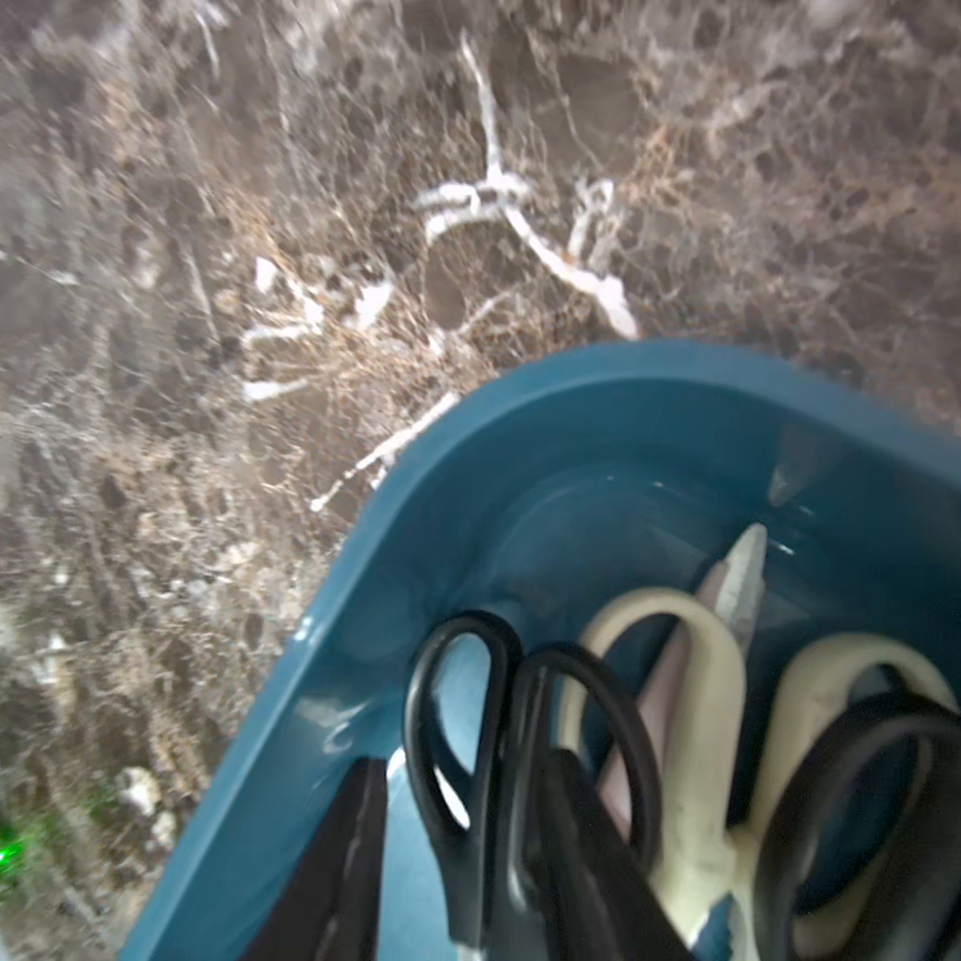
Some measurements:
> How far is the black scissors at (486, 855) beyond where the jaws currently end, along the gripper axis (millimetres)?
~10 mm
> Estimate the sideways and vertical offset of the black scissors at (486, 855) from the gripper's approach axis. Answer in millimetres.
7 mm right, 34 mm down
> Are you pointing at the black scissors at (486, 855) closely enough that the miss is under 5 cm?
yes
